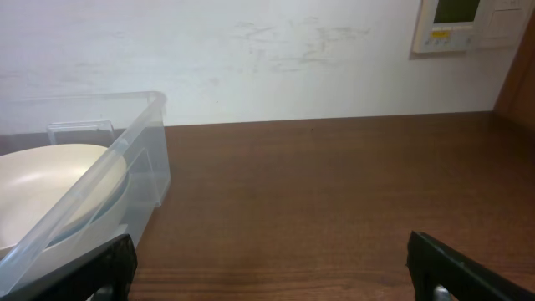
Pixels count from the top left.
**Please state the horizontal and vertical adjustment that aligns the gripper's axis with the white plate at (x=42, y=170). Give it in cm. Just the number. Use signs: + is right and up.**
-30.5, -10.7

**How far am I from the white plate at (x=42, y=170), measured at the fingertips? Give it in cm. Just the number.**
40.6

